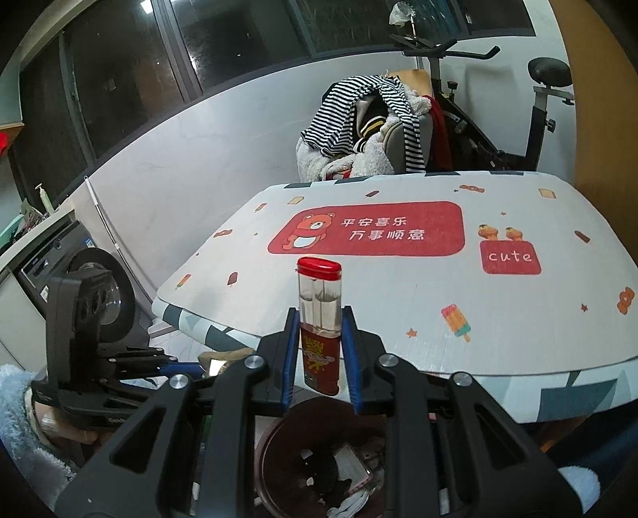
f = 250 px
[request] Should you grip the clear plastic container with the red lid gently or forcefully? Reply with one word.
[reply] Gently
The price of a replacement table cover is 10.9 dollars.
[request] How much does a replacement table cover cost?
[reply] 10.9 dollars
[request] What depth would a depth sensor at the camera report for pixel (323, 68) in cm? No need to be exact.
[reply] 106
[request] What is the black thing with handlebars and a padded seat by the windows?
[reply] It is an exercise bike.
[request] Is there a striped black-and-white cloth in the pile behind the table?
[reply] Yes, there is.
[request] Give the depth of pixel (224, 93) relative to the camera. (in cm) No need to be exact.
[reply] 97
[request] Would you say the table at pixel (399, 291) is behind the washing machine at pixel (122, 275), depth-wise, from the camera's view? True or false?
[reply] False.
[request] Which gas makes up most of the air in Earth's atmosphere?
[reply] Nitrogen
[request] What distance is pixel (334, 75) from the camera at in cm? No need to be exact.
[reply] 110
